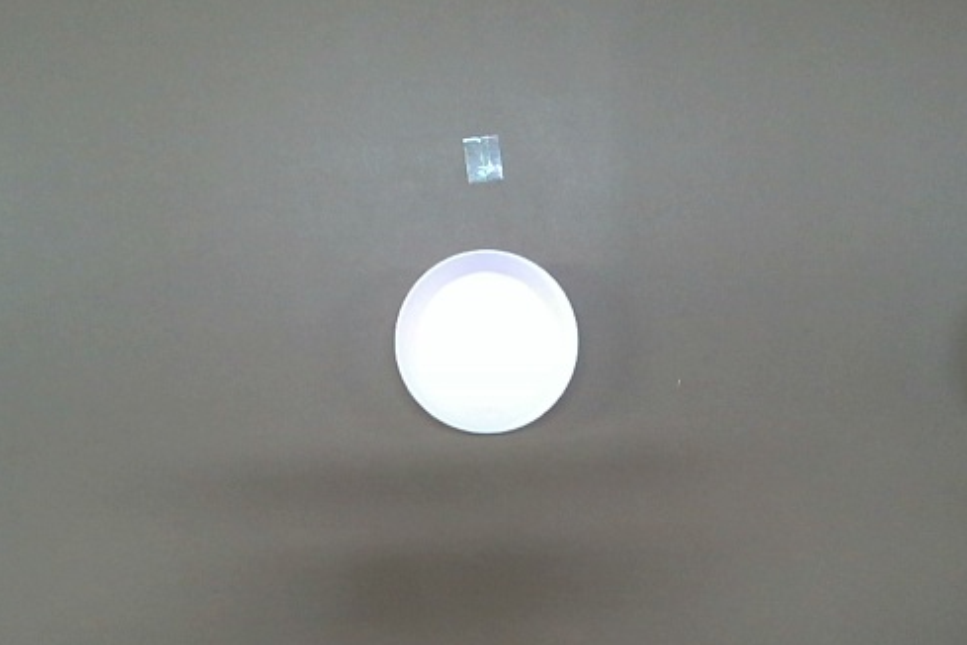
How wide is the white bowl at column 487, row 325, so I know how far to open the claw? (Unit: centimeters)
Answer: Approximately 12.1 centimeters
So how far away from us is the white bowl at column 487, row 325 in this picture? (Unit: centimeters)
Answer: Approximately 53.3 centimeters
